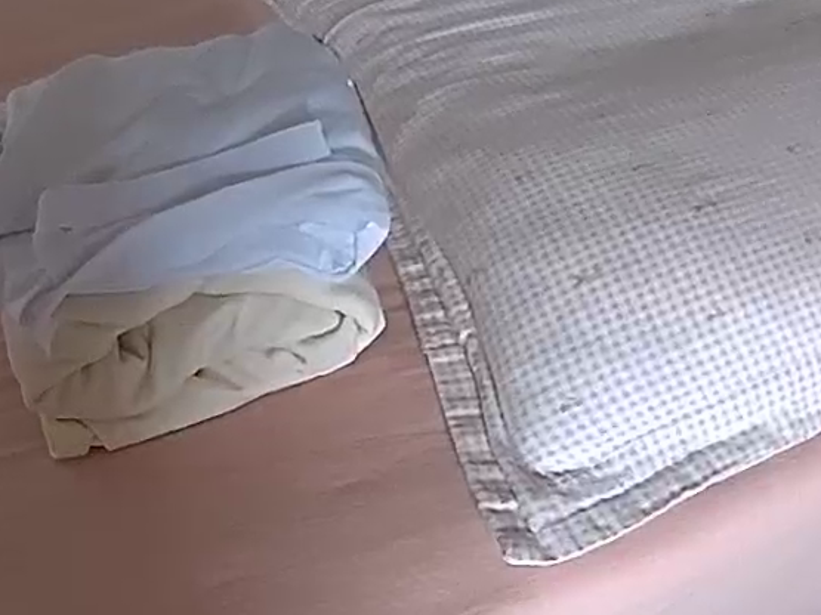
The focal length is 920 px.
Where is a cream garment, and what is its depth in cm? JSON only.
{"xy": [130, 368], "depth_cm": 40.3}
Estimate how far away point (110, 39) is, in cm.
70.1
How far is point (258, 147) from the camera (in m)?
0.350
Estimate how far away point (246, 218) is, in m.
0.348
